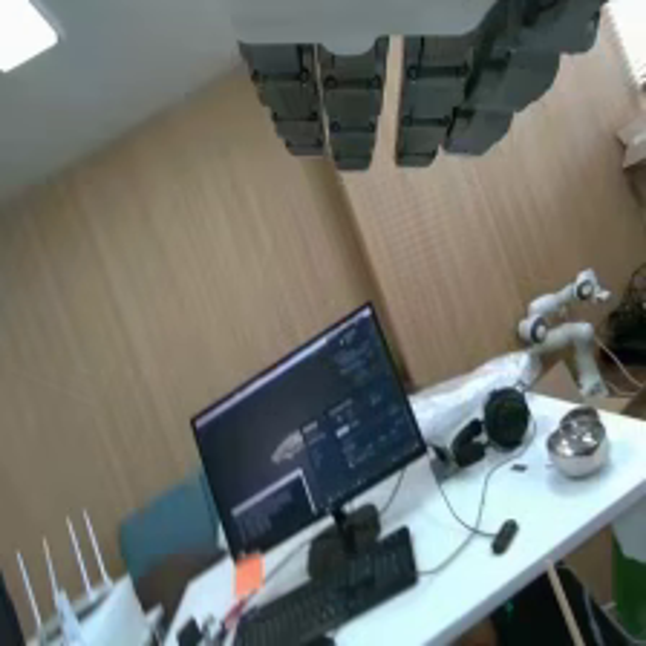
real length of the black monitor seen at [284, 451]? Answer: 0.532 metres.
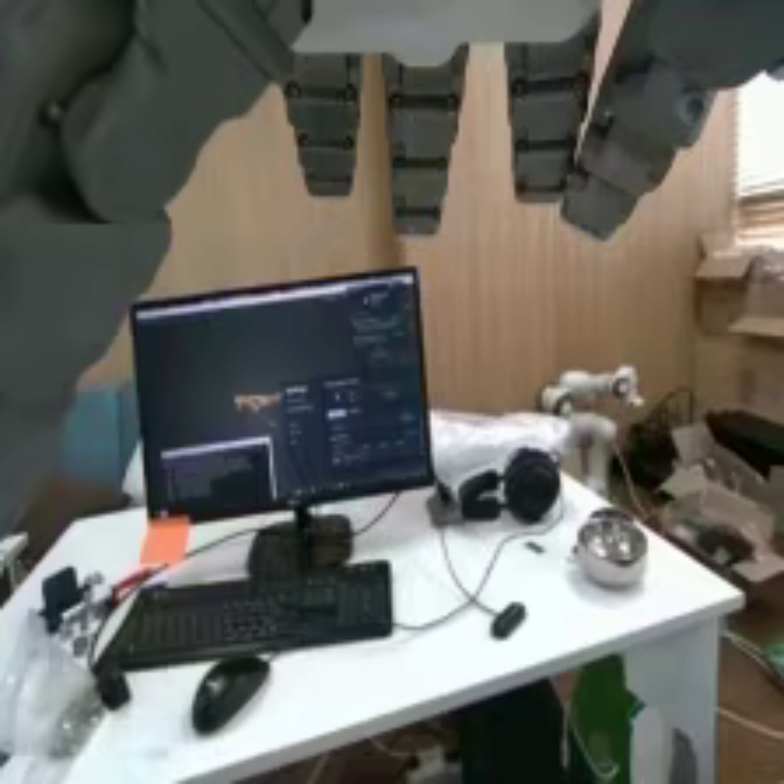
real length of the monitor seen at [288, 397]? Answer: 0.535 metres.
